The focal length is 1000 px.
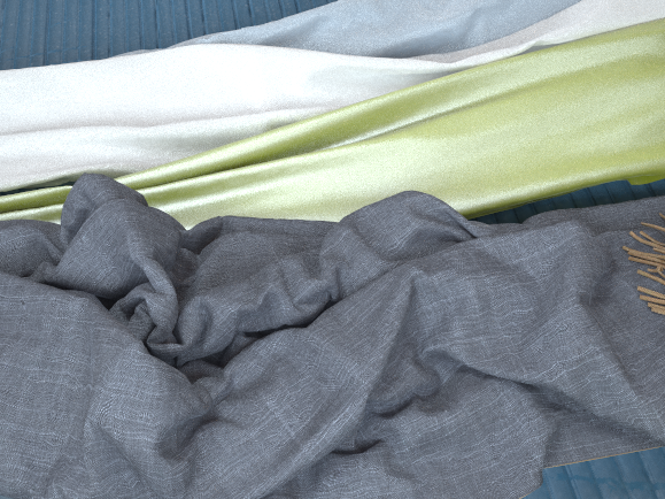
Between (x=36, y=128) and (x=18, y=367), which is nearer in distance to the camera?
(x=18, y=367)

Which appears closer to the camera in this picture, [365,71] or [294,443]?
[294,443]

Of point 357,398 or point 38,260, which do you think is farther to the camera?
point 38,260

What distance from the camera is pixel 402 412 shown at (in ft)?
3.40

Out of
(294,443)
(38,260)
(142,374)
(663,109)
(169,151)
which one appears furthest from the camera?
(169,151)

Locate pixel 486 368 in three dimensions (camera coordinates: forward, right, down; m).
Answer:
(1.06, 0.16, 0.12)

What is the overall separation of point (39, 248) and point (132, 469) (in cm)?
33

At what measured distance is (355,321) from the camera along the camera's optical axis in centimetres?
107

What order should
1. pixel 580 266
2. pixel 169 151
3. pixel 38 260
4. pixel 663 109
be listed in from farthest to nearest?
pixel 169 151 > pixel 663 109 > pixel 38 260 > pixel 580 266

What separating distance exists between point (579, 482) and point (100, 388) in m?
0.51

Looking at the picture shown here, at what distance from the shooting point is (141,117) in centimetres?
145

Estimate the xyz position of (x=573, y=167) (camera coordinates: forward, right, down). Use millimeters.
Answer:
(1273, 306, -105)

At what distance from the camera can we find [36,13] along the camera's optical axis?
1.70m

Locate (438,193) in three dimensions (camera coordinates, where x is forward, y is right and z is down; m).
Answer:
(1.27, 0.13, -0.07)

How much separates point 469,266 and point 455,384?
0.13 m

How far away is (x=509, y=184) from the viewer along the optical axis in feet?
4.15

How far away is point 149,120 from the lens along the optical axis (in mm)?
1449

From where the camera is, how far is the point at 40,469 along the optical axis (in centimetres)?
100

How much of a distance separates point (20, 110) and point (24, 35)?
0.84ft

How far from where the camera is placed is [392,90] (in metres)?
1.45

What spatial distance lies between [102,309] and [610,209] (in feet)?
2.08

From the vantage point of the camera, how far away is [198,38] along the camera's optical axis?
1.53 meters

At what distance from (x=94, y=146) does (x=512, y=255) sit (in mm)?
629
